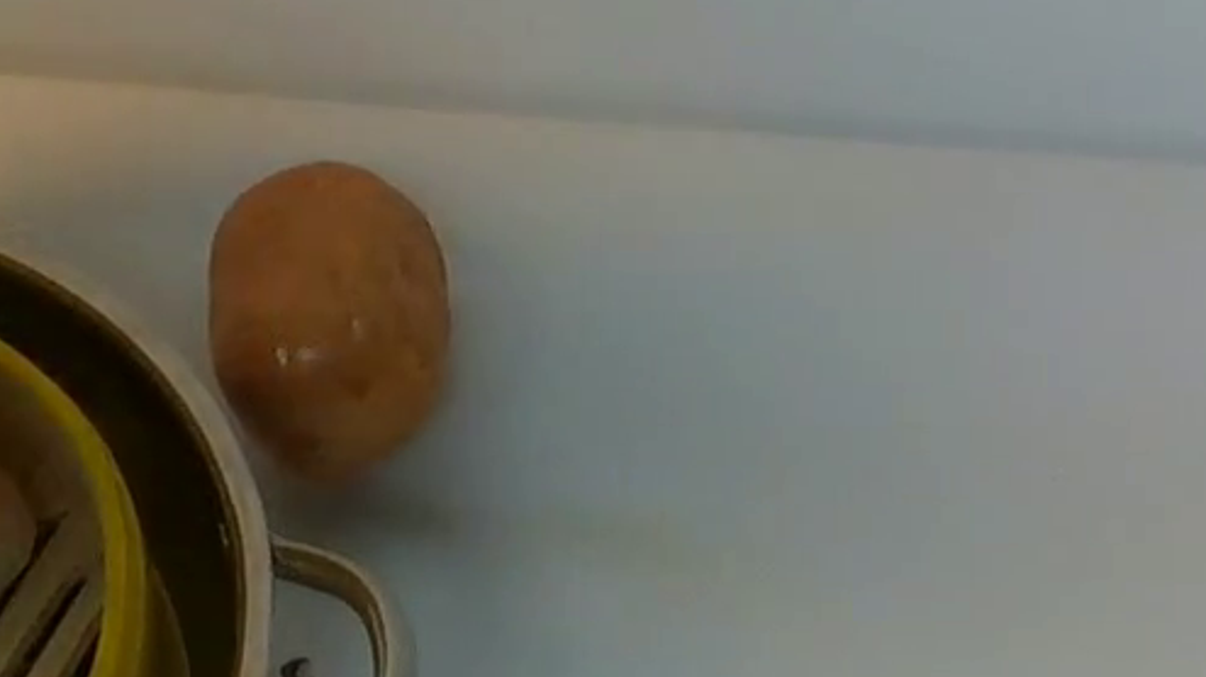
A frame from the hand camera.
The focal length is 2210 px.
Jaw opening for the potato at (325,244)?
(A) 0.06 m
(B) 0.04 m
(A)
